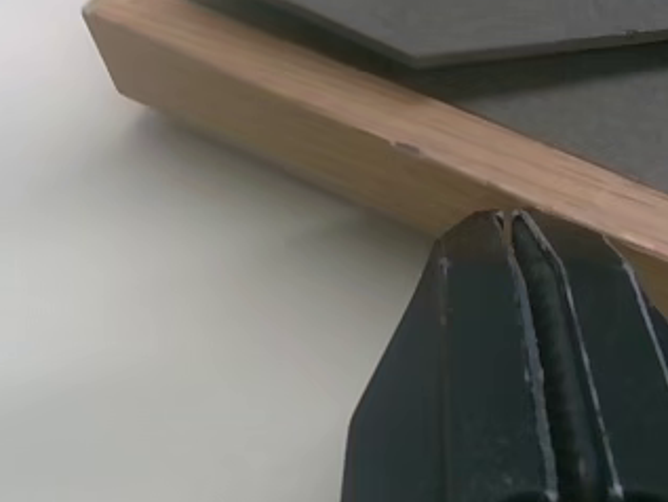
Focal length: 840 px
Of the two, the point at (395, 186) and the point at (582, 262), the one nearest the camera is the point at (582, 262).
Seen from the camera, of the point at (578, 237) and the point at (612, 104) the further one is the point at (612, 104).
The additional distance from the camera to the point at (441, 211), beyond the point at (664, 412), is five centimetres.
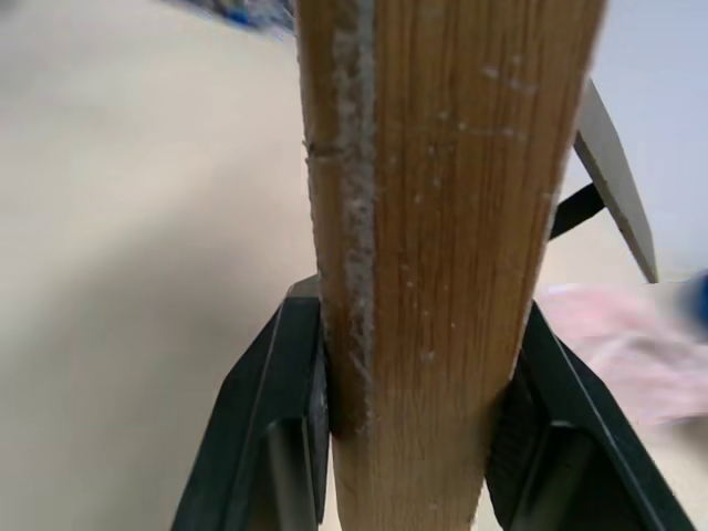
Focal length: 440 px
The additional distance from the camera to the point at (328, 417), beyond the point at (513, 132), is two centimetres.
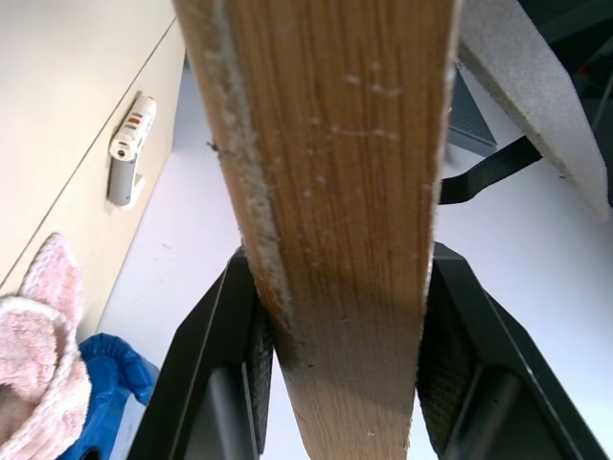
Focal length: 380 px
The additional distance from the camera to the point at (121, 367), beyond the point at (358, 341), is forty centimetres.
